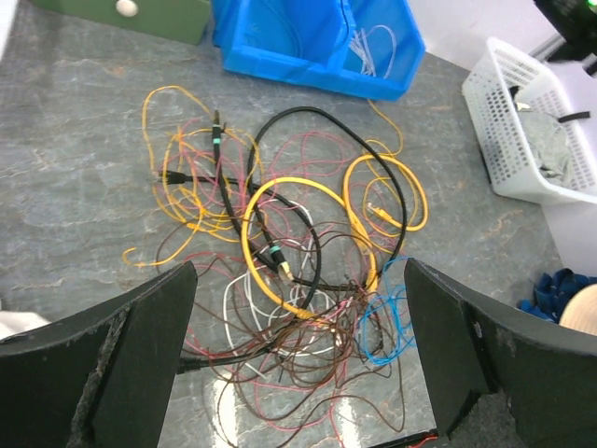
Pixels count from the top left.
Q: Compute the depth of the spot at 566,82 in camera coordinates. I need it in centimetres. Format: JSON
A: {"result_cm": 82.1}
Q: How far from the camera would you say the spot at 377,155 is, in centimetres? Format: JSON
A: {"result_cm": 56.7}
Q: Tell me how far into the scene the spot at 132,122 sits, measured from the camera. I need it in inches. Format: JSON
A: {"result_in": 15.9}
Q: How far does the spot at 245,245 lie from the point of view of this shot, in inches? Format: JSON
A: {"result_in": 15.6}
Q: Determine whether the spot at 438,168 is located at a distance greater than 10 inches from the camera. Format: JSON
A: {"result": true}
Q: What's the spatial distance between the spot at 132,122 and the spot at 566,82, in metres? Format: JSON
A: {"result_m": 0.916}
